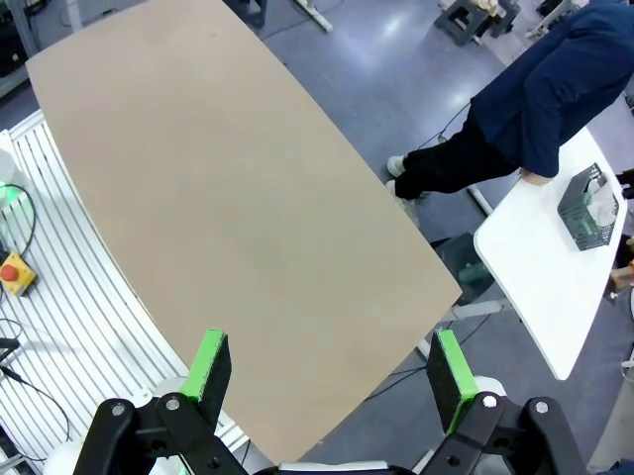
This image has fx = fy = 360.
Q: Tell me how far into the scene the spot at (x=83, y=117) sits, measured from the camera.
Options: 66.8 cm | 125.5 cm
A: 66.8 cm
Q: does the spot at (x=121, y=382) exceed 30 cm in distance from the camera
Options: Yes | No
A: Yes
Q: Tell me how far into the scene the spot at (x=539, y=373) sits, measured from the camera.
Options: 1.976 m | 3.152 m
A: 1.976 m
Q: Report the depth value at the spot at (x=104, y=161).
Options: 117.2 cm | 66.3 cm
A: 66.3 cm
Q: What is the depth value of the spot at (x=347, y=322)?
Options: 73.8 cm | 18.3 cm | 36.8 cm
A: 73.8 cm
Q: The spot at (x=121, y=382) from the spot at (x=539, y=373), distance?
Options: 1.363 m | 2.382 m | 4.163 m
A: 2.382 m
